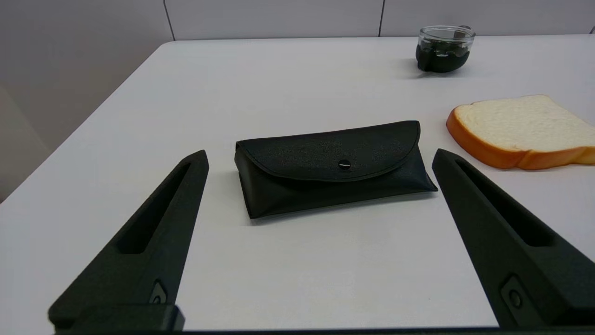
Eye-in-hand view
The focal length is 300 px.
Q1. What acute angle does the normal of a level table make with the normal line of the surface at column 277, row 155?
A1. 12 degrees

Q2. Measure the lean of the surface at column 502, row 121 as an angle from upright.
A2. 89 degrees

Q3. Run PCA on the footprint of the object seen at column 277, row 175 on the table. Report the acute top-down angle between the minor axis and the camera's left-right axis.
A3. 82 degrees

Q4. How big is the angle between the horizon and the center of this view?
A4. 41 degrees

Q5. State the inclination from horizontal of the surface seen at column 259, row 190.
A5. 45 degrees

